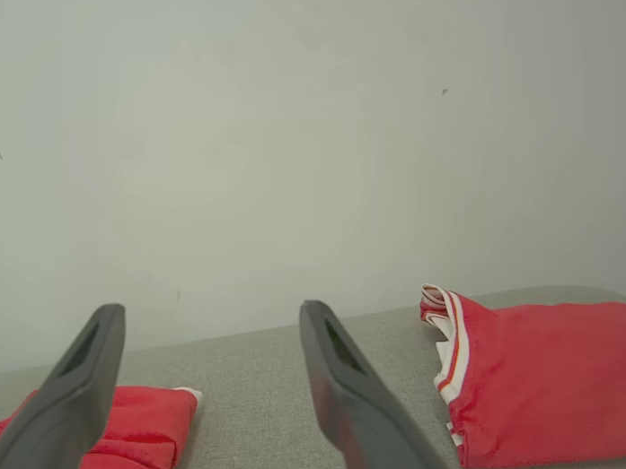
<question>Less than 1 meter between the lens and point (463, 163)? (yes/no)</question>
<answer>Yes</answer>
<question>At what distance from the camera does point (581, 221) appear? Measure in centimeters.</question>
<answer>63.7 centimeters</answer>
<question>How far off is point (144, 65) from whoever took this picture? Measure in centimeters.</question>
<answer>54.1 centimeters</answer>
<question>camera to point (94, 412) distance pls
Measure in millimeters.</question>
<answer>76 millimeters</answer>
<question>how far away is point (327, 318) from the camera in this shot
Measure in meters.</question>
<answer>0.103 meters</answer>
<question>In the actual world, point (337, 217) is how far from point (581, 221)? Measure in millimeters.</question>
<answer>313 millimeters</answer>
